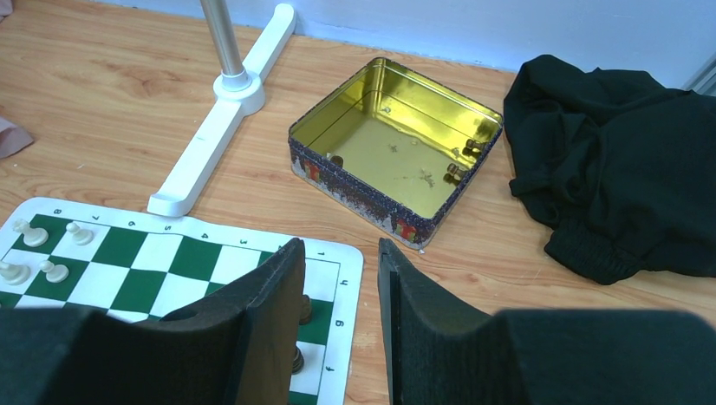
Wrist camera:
Work out how far the spot at x=300, y=16 is from the camera's viewpoint. (in millimeters) Answer in a sentence. Answer: Relative to the camera, the spot at x=300, y=16 sits at a depth of 547 mm.
Let me know the depth of the spot at x=505, y=112. (in millimeters) Answer in a sentence. Answer: The range from the camera to the spot at x=505, y=112 is 478 mm.
Please identify which of the spot at x=157, y=263 and the spot at x=113, y=141 is nearest the camera. Answer in a sentence. Answer: Of the spot at x=157, y=263 and the spot at x=113, y=141, the lower depth value goes to the spot at x=157, y=263.
Estimate the distance that separates the spot at x=66, y=194 and the spot at x=113, y=141. (in millimeters) Reply in plain English. Answer: Straight-line distance, the spot at x=66, y=194 to the spot at x=113, y=141: 76 mm.
What is the Euclidean distance between the spot at x=505, y=112 and the spot at x=566, y=35, in millimeters? Answer in a sentence. Answer: The segment joining the spot at x=505, y=112 and the spot at x=566, y=35 has a length of 146 mm.
Which is nearer in depth, the spot at x=566, y=35 or the spot at x=66, y=194? Answer in a sentence. Answer: Comparing the spot at x=566, y=35 with the spot at x=66, y=194, the nearer to the camera is the spot at x=66, y=194.
camera to the spot at x=394, y=27 distance pls
(in millimeters) Answer in a sentence. Answer: The distance from the camera to the spot at x=394, y=27 is 536 mm.
